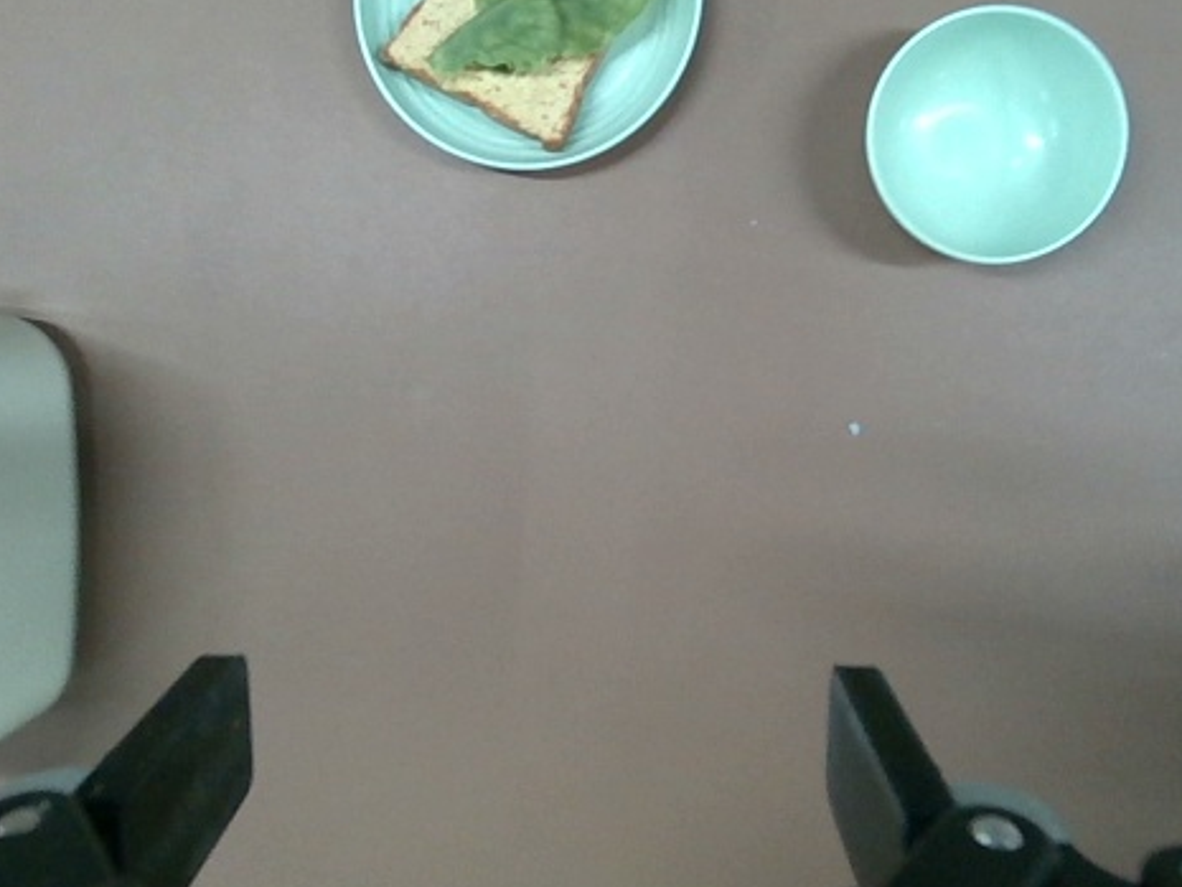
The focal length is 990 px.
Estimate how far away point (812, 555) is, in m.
0.582
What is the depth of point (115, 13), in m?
0.595
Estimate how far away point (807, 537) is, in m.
0.582
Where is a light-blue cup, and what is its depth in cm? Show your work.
Location: (997, 125)
Edges: (865, 134), (1127, 134)
Size in the image = 1127 - 865 = 262 px
Real size ~ 13.4 cm
Distance from the camera = focal length * real size / size in the image = 990 * 13.4 / 262 = 50.6 cm
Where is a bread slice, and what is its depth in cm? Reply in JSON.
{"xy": [535, 105], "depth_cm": 55.6}
